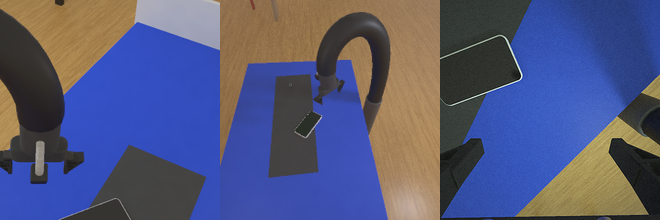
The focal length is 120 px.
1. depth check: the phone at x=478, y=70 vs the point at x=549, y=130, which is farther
the point at x=549, y=130
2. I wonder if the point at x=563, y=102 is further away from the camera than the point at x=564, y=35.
yes
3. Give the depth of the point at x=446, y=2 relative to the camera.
16.2 centimeters
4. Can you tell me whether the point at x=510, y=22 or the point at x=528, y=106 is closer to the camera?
the point at x=510, y=22
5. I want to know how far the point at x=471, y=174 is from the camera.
30.5 centimeters
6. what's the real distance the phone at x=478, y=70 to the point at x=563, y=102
16.2 centimeters
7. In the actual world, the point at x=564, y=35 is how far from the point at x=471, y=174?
38.5 centimeters
